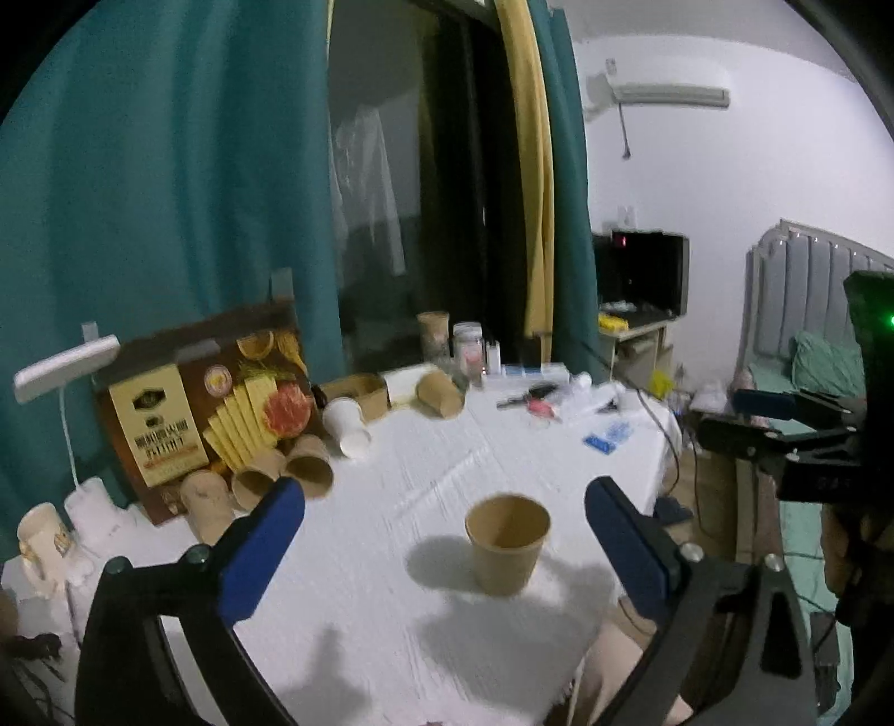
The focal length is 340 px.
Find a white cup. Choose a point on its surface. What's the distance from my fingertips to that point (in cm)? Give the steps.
Where the fingertips would meet: at (441, 471), depth: about 13.1 cm
White cup: at (342, 417), depth: about 54.5 cm
Forward = object depth - fingertip depth = 54.5 - 13.1 = 41.4 cm
Right of the fingertips: about -16.3 cm
Down from the fingertips: about 2.4 cm
Total distance = sqrt(forward^2 + right^2 + down^2) = sqrt(41.4^2 + (-16.3)^2 + 2.4^2) = 44.6 cm
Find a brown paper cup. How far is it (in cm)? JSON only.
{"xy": [507, 528], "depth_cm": 31.2}
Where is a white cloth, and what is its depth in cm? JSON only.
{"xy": [370, 626], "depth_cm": 25.7}
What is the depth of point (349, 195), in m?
1.41
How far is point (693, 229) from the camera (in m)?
1.50
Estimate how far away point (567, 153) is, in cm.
95.4
